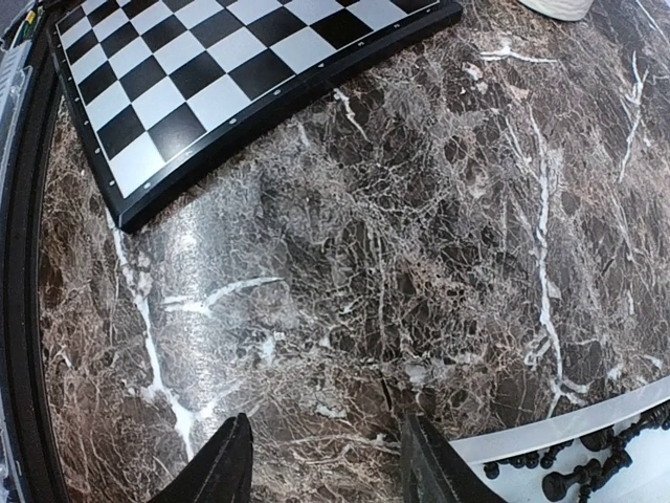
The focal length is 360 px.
depth reading for the point at [70, 414] (centimeters)	18
the point at [465, 261] range from camera (centimeters)	19
d(the point at [465, 261], the point at [70, 414]) (centimeters)	27
the point at [105, 206] depth estimate (centimeters)	21
the point at [149, 91] distance to camera (centimeters)	21
